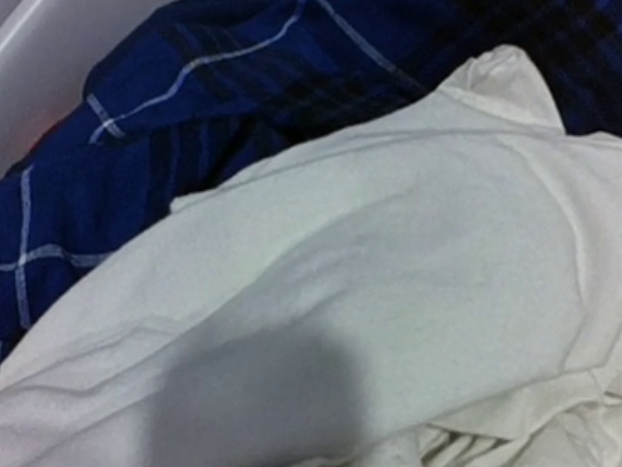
Find which of point 611,168 and point 38,39 lies farther from the camera. Tell me briefly.
Answer: Point 38,39 lies farther out.
Find which of point 4,259 and point 381,21 lies farther from the camera. Tell me briefly.
Answer: Point 381,21 lies farther out.
Find which of point 127,266 and point 604,317 lies farther from the camera. Tell me briefly.
Answer: Point 127,266 lies farther out.
Find the depth of point 4,295. Tell me briefly.
Answer: About 154 mm.
Please estimate how far point 4,295 lies from point 381,21. Tell me briefly.
Answer: Estimated: 151 mm.
Give an estimate of the distance between point 611,168 and point 127,266. Tell me briefly.
Answer: Estimated: 123 mm.
